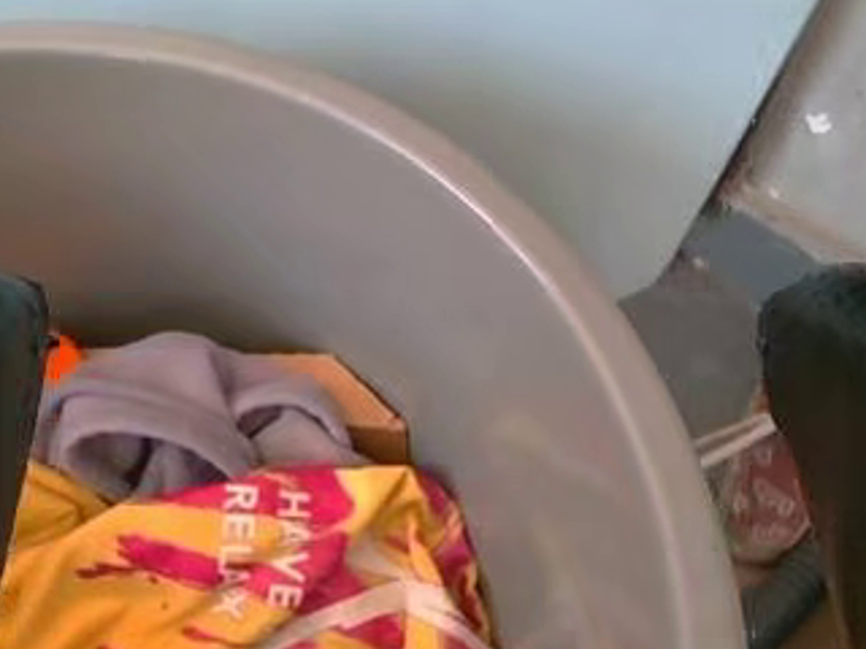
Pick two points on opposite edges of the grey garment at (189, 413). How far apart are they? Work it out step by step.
Physical span: about 5.0 cm
Edge pixels: (177, 334), (201, 483)
Span in the image = sqrt((201 - 177)^2 + (483 - 334)^2) = 151 px
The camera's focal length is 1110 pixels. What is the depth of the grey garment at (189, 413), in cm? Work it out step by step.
Distance = focal length * physical span / span in the image = 1110 * 5.0 / 151 = 36.8 cm
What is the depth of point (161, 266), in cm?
39.7
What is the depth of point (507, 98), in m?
0.381
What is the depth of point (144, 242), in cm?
39.1
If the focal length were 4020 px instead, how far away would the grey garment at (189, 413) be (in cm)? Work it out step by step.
Distance = focal length * physical span / span in the image = 4020 * 5.0 / 151 = 133.1 cm
